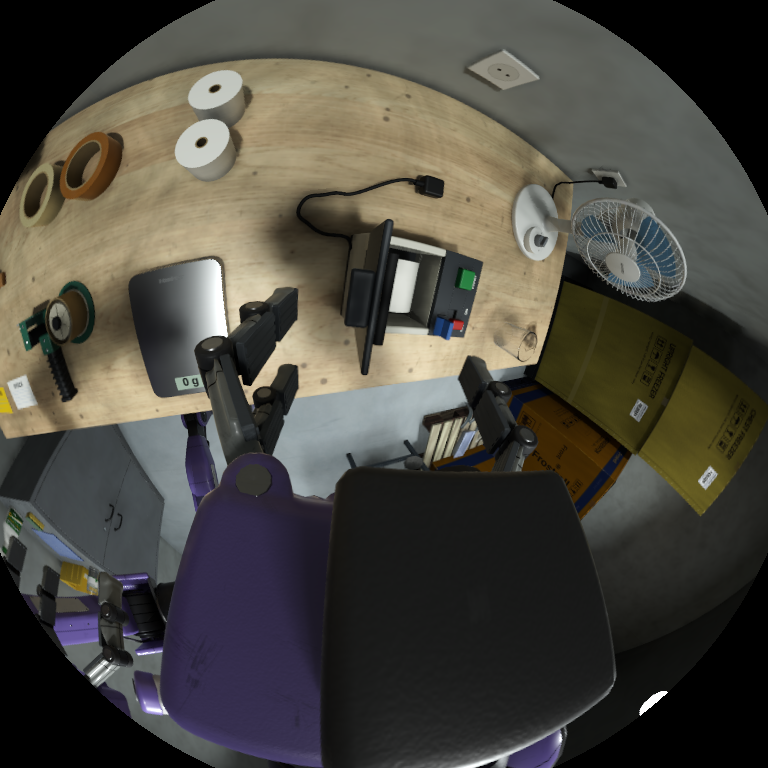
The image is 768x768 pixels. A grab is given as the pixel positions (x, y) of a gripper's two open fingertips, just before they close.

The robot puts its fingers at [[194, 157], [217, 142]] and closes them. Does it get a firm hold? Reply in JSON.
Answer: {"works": false, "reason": "too_narrow"}

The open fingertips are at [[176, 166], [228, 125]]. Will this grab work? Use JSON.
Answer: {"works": true}

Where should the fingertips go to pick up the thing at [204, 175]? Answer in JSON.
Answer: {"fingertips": [[179, 171], [235, 131]]}

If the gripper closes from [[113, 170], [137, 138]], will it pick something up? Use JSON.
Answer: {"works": false, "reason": "finger_hits_object"}

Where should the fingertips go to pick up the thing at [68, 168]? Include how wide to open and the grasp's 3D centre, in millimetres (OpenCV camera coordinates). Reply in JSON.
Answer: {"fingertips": [[76, 214], [87, 174]], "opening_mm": 67, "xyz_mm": [-468, -294, 88]}

